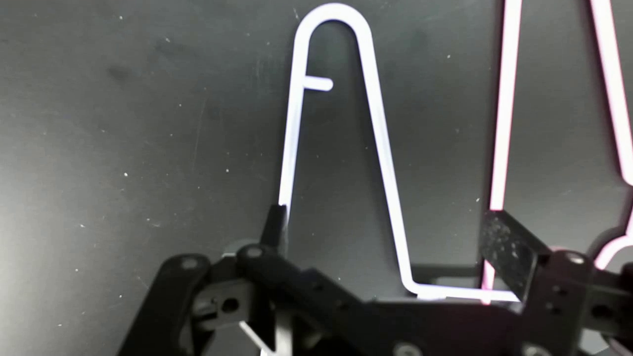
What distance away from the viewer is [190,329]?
0.087m

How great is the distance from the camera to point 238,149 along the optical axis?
0.206m

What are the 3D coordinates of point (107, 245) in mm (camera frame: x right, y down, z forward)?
(-131, 41, 225)

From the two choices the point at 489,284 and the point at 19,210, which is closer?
the point at 19,210

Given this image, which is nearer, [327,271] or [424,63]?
[424,63]

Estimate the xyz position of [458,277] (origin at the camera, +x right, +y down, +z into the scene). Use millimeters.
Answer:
(103, 72, 268)

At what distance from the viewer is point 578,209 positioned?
25.1cm

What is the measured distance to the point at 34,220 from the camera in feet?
0.699

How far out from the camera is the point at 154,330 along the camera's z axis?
0.082 metres

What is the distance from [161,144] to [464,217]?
195mm

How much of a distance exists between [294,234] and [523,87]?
6.38 inches

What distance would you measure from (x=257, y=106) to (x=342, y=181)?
6.8cm

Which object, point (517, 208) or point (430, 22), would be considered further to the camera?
point (517, 208)

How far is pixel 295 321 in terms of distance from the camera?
9.5 centimetres

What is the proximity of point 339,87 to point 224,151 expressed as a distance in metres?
0.074

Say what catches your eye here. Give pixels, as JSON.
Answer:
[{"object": "pink hanger", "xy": [504, 113]}]

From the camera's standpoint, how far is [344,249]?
24.6cm

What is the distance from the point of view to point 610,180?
24.3 cm
